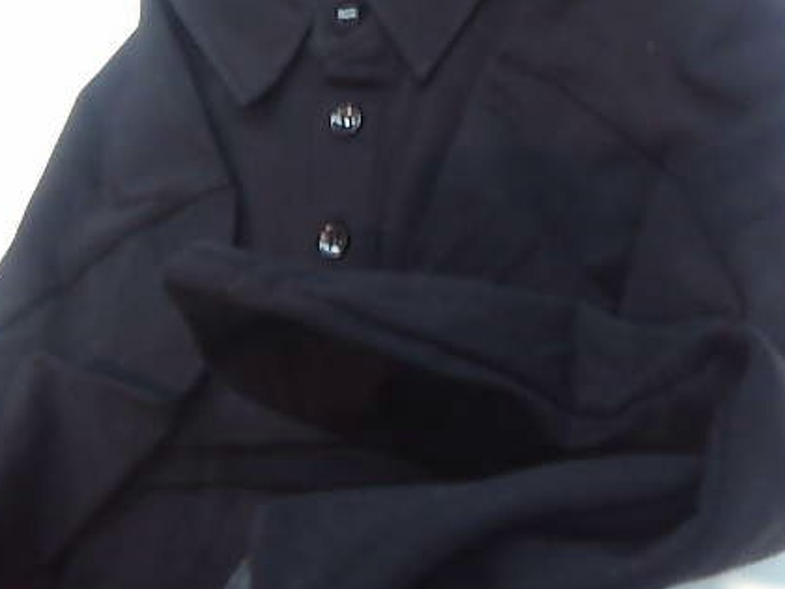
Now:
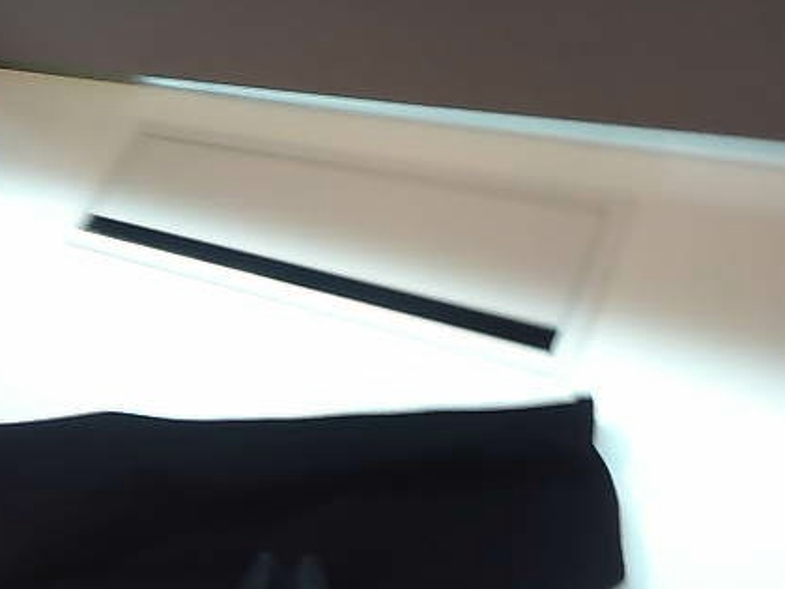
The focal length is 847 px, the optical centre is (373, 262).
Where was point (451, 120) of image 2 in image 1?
out of view
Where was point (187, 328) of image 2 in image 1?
out of view
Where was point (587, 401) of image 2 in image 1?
out of view
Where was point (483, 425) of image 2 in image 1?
out of view
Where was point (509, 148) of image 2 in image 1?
out of view
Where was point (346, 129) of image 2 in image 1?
out of view
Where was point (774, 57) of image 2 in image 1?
out of view
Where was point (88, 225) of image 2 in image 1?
out of view
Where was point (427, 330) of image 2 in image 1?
out of view
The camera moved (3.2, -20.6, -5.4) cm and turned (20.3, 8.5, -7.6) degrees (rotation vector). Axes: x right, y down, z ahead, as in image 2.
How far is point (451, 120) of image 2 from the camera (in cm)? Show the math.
Same point in image 1: out of view, so can't triangulate
Estimated depth ≈ 57.1 cm
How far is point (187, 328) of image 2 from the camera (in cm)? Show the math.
Same point in image 1: out of view, so can't triangulate
Estimated depth ≈ 54.7 cm
